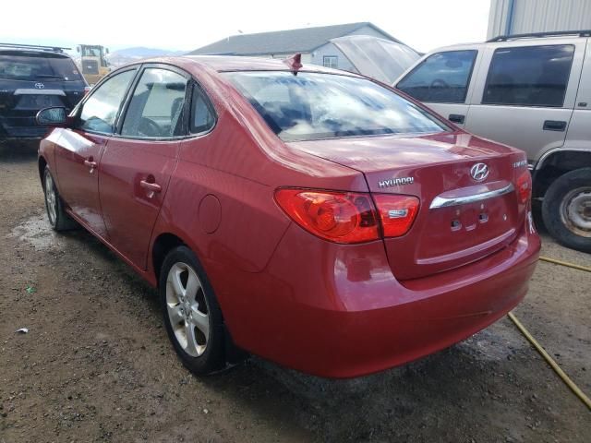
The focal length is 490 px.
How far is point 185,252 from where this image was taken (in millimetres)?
2363

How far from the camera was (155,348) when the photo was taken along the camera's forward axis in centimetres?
278

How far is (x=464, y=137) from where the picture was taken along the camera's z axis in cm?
258

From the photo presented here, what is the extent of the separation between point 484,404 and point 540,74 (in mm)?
3461

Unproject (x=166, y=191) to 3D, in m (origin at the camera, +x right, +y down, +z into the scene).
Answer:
(-0.64, -0.15, 2.45)

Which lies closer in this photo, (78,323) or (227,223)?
(227,223)

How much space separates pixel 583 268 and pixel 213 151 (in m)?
3.21

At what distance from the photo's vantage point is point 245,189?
1.99 meters

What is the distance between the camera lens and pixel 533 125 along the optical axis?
180 inches

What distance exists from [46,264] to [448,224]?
325cm

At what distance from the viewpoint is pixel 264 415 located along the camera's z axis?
88.7 inches

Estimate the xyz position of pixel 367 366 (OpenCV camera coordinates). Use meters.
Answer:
(0.27, 0.54, 1.84)

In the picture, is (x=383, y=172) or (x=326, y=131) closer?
(x=383, y=172)

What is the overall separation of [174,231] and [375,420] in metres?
1.28

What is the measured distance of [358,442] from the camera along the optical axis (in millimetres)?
2086

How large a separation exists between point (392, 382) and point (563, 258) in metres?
2.58

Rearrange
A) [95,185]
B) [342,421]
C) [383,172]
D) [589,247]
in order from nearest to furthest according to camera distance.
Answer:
[383,172]
[342,421]
[95,185]
[589,247]

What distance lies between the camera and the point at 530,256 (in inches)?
91.6

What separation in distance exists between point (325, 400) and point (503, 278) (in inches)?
39.3

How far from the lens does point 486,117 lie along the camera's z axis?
489 centimetres

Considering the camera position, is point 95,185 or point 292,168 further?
point 95,185

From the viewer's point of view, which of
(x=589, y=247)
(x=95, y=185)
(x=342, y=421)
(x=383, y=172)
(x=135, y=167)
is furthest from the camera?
(x=589, y=247)

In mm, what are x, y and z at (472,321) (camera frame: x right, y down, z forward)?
(750, 425, 2090)
